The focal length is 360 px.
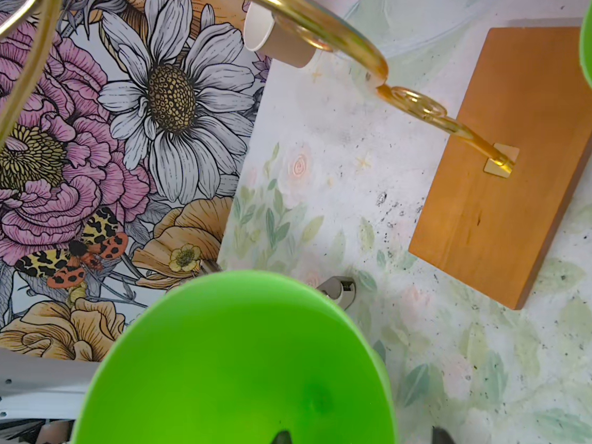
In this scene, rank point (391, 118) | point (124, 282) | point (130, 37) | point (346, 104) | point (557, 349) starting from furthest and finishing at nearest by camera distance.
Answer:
point (124, 282) > point (130, 37) > point (346, 104) > point (391, 118) > point (557, 349)

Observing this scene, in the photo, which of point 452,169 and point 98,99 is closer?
point 452,169

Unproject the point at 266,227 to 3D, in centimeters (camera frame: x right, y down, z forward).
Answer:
(-4.3, 1.2, 62.3)

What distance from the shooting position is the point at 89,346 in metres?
0.754

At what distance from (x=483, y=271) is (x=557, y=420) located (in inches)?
4.76

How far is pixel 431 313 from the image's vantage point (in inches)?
13.55

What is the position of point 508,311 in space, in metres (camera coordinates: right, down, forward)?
(0.187, 0.073, 0.282)

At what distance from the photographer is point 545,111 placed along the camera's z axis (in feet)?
0.865

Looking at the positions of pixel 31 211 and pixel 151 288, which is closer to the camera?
pixel 31 211

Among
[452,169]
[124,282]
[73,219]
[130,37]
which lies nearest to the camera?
[452,169]

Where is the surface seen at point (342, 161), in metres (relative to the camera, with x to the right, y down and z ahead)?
(0.068, -0.075, 0.490)

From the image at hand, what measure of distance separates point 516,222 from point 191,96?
601 mm

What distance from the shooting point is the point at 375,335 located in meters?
0.401

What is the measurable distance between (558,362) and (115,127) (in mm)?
692

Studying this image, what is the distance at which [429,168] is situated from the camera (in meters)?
0.372

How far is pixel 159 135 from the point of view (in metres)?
0.698

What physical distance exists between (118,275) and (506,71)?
2.329ft

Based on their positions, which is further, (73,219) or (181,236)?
(181,236)

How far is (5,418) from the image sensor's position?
365 millimetres

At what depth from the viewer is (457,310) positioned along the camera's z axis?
32.1 centimetres

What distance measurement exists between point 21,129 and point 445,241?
2.031 feet

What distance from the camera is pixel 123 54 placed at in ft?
2.094

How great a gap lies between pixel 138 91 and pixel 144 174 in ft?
0.428
